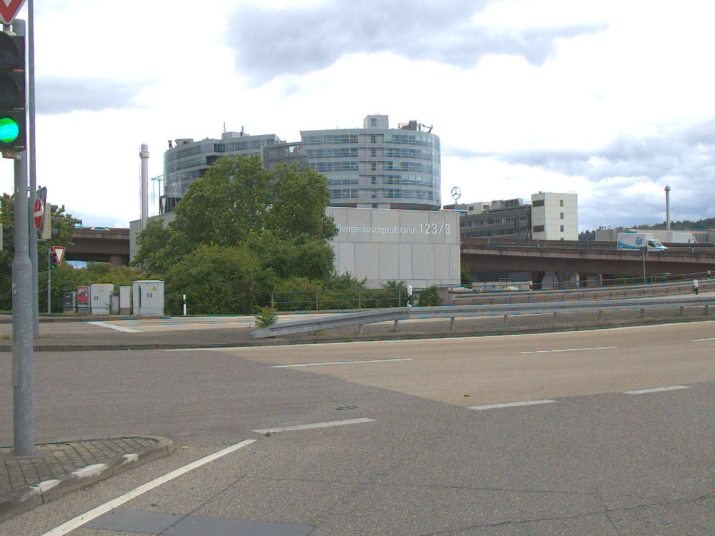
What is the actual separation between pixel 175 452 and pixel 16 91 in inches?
129

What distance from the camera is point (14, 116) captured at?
6720 millimetres

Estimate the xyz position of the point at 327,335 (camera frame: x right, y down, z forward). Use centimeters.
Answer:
(-78, 166, 2221)

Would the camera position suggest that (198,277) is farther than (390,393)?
Yes

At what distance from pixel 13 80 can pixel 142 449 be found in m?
3.17

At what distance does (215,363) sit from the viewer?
1628 cm

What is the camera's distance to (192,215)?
7888 centimetres

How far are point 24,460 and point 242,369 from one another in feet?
28.2

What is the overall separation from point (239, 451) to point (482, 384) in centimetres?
602

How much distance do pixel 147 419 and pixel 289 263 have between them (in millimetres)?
40274

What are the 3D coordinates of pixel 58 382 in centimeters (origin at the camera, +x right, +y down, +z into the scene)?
(-464, 169, 1336)

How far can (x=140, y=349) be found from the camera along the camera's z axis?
63.2 feet

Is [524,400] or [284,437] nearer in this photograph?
[284,437]

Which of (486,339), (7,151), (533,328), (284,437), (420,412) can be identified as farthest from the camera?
(533,328)

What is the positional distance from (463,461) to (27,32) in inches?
201

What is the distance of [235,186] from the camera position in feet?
254

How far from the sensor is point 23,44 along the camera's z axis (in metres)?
6.96

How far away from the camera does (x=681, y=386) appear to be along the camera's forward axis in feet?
43.4

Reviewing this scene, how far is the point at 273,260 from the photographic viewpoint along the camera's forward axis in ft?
163

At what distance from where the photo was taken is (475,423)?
967cm

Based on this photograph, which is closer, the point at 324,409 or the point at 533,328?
the point at 324,409

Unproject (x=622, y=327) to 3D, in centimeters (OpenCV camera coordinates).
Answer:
(813, 173, 2678)

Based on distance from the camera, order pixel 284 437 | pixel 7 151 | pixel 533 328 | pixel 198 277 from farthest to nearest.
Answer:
pixel 198 277 > pixel 533 328 > pixel 284 437 > pixel 7 151
